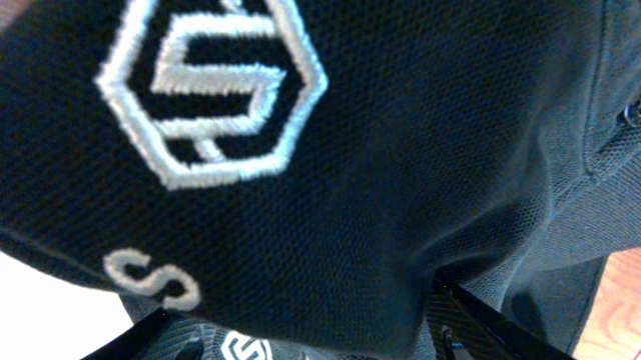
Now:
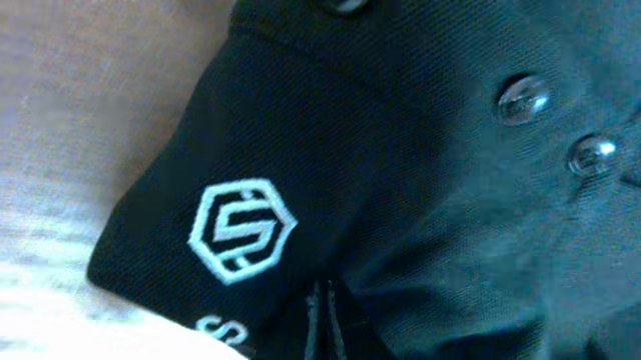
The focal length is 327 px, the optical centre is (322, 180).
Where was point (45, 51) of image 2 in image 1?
out of view
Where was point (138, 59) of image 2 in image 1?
out of view
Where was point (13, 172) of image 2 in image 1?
out of view
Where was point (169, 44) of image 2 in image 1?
out of view
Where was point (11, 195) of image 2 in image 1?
out of view
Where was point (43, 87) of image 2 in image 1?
out of view
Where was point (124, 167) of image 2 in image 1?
out of view
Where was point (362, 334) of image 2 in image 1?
on the gripper
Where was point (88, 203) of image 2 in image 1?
out of view
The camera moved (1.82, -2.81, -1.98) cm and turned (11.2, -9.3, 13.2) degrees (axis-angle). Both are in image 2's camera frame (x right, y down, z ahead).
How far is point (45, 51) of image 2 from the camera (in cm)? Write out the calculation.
In image 1: out of view, so can't triangulate
Depth ≈ 8.8 cm
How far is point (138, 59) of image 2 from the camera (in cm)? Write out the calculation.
In image 1: out of view, so can't triangulate
Depth ≈ 9.6 cm
